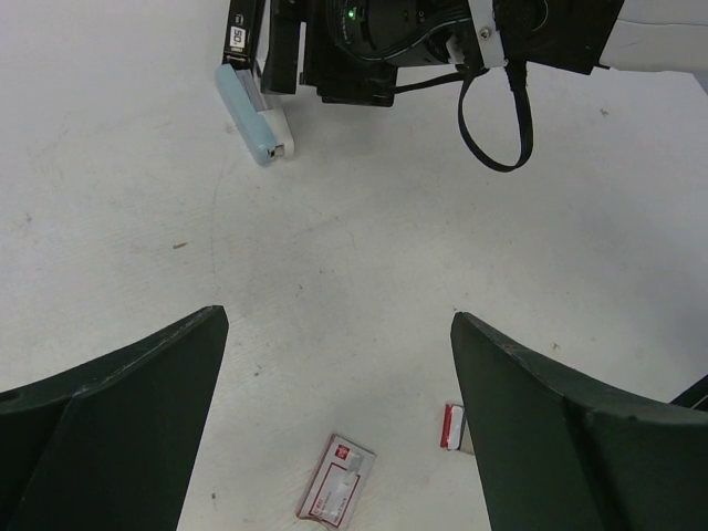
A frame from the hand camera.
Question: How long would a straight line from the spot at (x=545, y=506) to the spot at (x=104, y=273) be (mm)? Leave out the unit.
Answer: 379

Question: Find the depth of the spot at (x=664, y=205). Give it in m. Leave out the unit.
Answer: 0.520

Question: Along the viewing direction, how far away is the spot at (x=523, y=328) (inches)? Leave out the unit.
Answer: 17.1

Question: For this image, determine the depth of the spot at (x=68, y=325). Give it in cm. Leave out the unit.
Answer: 34.8

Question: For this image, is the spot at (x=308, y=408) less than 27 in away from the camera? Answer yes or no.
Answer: yes

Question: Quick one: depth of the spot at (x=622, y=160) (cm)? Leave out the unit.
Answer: 52.5

